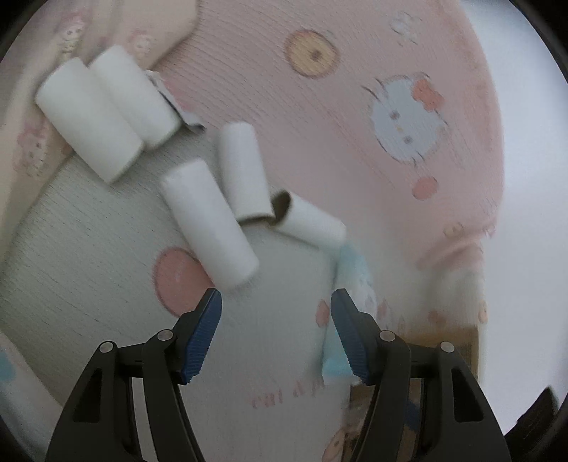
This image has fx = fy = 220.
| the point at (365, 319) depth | 8.3 centimeters |
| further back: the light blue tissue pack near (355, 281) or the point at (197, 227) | the light blue tissue pack near (355, 281) |
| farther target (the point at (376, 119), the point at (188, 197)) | the point at (376, 119) |
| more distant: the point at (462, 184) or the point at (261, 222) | the point at (462, 184) |
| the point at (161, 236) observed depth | 15.8 centimeters |
